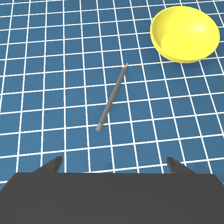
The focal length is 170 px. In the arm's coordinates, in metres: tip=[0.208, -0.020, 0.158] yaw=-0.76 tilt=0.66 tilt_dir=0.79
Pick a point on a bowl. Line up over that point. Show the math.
Bowl: at (184, 34)
Going straight down, the gripper lands at: (113, 164)
Error right in the picture: about 0.141 m
Error up in the picture: about 0.254 m
Picture right, in the arm's axes = (cos(yaw), sin(yaw)) = (cos(-0.76), sin(-0.76)) = (0.725, -0.689)
Picture up, in the arm's axes = (-sin(yaw), cos(yaw)) = (0.689, 0.725)
Move = error right * picture right + error up * picture up = 0.141 * (0.725, -0.689) + 0.254 * (0.689, 0.725) = (0.277, 0.087) m
New position = tip + move = (0.208, -0.020) + (0.277, 0.087) = (0.485, 0.067) m
Distance to move = sqrt(0.277^2 + 0.087^2) = 0.290 m
Already lined up (within 0.02 m)? 0.290 >= 0.02, so no
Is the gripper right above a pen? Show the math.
Pen: at (111, 99)
Going straight down, the gripper lands at: (113, 164)
Error right in the picture: about -0.004 m
Error up in the picture: about 0.106 m
Picture right, in the arm's axes = (cos(yaw), sin(yaw)) = (cos(-0.76), sin(-0.76)) = (0.725, -0.689)
Picture up, in the arm's axes = (-sin(yaw), cos(yaw)) = (0.689, 0.725)
Move = error right * picture right + error up * picture up = -0.004 * (0.725, -0.689) + 0.106 * (0.689, 0.725) = (0.070, 0.080) m
New position = tip + move = (0.208, -0.020) + (0.070, 0.080) = (0.278, 0.060) m
Distance to move = sqrt(0.070^2 + 0.080^2) = 0.106 m
Lined up (within 0.02 m)? 0.106 >= 0.02, so no
